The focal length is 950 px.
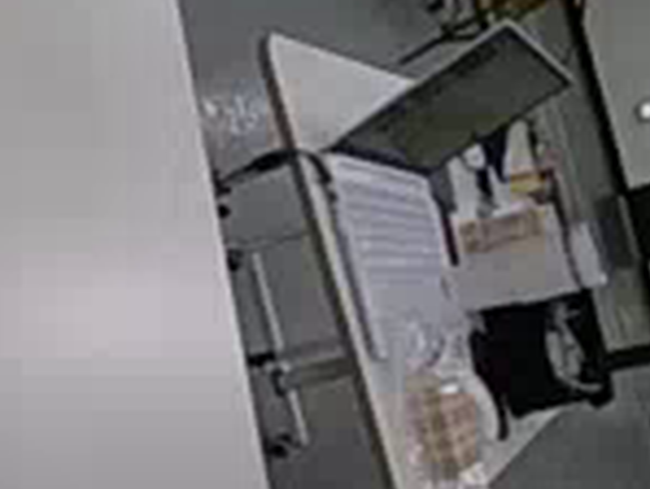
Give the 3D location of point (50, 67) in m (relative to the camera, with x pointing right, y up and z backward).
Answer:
(-0.144, 0.093, -0.487)

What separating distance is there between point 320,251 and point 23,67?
0.624 metres

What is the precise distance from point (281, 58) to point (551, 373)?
0.672 meters

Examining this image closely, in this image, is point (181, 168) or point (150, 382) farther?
point (181, 168)

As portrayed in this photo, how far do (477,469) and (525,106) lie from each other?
462 mm

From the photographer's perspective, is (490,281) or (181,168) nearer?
(181,168)

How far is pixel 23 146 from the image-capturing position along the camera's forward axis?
44.6cm

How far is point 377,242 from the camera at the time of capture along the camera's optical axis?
116.6 cm

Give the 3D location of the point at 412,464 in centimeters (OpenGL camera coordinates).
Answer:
(9.3, -24.9, -109.3)

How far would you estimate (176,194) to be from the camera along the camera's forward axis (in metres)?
0.563

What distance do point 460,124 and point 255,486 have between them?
0.796 m

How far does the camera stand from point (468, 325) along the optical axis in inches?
56.83

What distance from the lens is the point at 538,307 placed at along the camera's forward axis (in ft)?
4.789

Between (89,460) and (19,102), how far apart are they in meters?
0.179

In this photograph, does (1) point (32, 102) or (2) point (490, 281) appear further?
(2) point (490, 281)

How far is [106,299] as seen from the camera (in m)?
0.468

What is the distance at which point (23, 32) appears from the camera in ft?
1.558

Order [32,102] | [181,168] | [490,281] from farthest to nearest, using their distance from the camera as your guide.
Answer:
[490,281]
[181,168]
[32,102]

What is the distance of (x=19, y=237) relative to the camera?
16.65 inches

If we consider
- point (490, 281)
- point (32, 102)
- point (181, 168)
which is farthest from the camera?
point (490, 281)

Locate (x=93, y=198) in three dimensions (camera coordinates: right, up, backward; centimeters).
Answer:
(-12.1, 2.5, -48.6)

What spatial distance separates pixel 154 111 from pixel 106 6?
6.7 centimetres

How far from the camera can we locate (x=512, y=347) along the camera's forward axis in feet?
4.818
